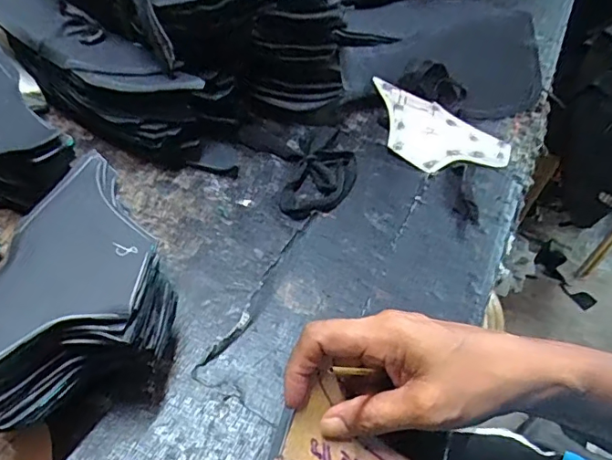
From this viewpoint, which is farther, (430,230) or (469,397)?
(430,230)

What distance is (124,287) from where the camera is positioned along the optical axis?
254mm

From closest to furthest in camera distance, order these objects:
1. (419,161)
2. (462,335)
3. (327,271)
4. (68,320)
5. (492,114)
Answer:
(68,320) → (462,335) → (327,271) → (419,161) → (492,114)

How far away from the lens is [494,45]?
0.554 m

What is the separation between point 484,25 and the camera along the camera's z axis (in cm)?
56.3

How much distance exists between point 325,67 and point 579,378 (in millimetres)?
342

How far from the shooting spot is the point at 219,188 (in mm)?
431

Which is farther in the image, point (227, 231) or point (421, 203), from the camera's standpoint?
point (421, 203)

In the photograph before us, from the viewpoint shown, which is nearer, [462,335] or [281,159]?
[462,335]

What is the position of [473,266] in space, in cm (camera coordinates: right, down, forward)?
(12.9, 3.1, 40.3)

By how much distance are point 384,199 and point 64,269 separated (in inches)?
10.59

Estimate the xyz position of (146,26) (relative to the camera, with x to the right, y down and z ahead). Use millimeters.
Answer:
(-124, -152, 413)

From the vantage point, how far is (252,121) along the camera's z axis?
49.4cm

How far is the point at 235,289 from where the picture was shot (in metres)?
0.358

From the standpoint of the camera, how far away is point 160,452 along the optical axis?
26.9 centimetres

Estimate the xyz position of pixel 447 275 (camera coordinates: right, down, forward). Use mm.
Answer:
(107, 37, 395)

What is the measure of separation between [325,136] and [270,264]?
16.4 cm

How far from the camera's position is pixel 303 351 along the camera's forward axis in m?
0.265

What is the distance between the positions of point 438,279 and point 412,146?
150mm

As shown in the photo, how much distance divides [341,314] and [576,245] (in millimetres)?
1440

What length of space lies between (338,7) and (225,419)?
362mm

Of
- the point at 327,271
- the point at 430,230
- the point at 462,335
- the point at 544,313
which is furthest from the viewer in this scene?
the point at 544,313

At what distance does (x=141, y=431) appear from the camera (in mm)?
277
